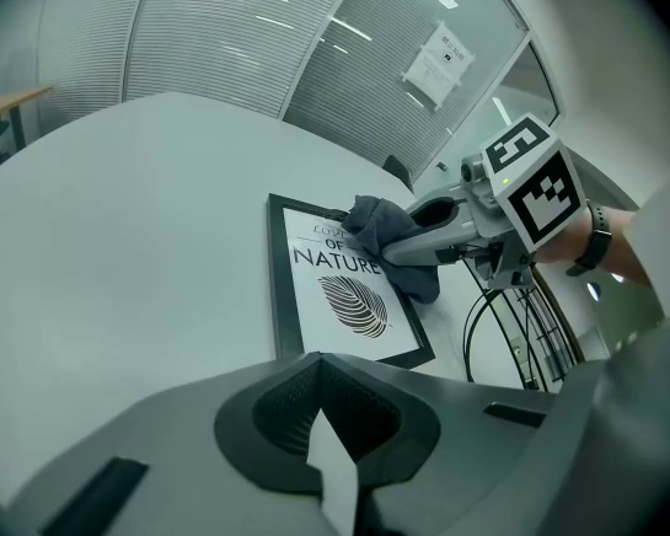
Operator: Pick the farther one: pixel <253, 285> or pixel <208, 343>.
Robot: Pixel <253, 285>.
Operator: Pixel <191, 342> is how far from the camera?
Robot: 8.3 centimetres.
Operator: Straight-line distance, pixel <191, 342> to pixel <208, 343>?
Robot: 1.0 centimetres.
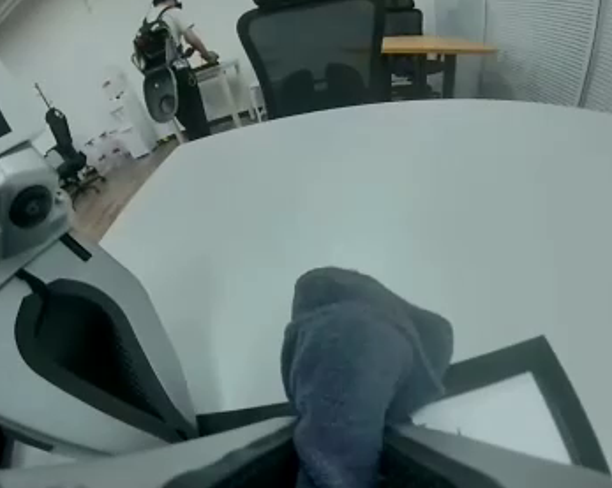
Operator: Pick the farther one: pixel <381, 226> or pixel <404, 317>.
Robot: Pixel <381, 226>.
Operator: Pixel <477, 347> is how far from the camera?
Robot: 11.9 centimetres.
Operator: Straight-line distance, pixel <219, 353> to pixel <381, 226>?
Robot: 14.9 centimetres.
